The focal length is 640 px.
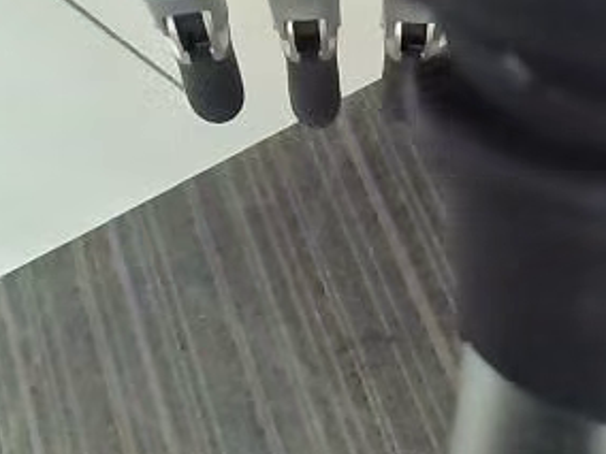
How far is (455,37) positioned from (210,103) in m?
0.134

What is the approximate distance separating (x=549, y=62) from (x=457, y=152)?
0.045 feet

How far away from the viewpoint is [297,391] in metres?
0.657

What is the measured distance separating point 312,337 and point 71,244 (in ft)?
1.011

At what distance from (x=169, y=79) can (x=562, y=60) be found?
57.3 cm

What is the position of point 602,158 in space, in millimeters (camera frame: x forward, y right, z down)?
(62, 30, -7)

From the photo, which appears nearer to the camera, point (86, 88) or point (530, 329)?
point (530, 329)

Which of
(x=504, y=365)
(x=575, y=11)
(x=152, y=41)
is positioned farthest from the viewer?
(x=152, y=41)

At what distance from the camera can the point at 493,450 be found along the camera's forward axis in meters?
0.087

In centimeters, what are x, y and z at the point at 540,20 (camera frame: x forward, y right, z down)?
(5.9, 2.3, -2.0)

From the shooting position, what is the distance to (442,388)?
60.7 centimetres

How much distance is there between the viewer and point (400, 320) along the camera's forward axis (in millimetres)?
633

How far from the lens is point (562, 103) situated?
6.2 cm

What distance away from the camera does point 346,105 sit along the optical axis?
693mm

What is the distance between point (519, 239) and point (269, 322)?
621mm

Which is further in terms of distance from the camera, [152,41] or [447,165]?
[152,41]

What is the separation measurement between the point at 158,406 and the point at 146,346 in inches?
2.44

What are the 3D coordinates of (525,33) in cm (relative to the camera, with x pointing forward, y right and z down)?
(6.1, 2.2, -2.0)

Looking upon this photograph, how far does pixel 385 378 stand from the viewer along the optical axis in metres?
0.628

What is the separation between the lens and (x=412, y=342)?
2.046 feet

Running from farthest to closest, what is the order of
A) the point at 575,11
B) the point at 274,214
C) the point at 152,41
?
1. the point at 274,214
2. the point at 152,41
3. the point at 575,11

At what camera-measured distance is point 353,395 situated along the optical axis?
636 mm

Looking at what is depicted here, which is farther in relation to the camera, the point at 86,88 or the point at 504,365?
the point at 86,88
